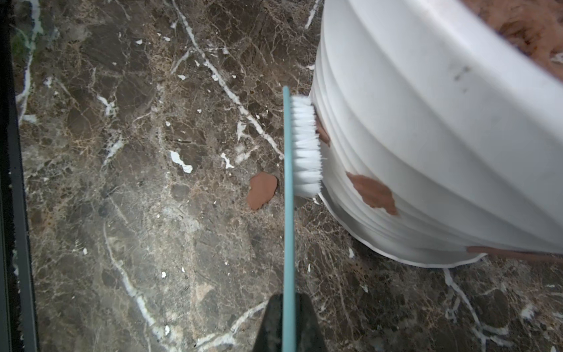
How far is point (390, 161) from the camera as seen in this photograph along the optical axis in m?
0.077

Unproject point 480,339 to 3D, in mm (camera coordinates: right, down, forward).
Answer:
(169, 129, 184)

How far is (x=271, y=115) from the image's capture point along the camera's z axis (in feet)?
0.778

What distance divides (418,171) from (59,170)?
296 mm

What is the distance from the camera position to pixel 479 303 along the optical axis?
7.55 inches

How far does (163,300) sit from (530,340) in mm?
313

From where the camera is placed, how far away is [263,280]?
0.194 metres

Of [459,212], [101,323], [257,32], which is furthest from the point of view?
[257,32]

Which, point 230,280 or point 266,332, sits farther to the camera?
point 230,280

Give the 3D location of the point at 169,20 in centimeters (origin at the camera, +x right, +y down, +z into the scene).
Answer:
(-13.3, -17.3, 26.8)

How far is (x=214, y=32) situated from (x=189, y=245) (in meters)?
0.225

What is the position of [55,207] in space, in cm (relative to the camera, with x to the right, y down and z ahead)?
(-20.7, 2.7, 20.9)

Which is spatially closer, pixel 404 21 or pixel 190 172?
pixel 404 21

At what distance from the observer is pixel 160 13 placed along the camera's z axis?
27.1cm

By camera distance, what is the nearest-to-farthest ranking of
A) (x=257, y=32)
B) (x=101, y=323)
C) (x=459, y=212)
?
1. (x=459, y=212)
2. (x=101, y=323)
3. (x=257, y=32)

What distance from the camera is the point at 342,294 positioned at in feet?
0.629

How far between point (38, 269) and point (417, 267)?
0.330 m

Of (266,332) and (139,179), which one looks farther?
(139,179)

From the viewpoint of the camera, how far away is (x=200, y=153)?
8.84 inches

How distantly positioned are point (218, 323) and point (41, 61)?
0.319 m

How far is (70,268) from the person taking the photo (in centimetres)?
19.5

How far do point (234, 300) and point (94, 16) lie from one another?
33.8 cm

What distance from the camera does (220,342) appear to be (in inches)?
7.14
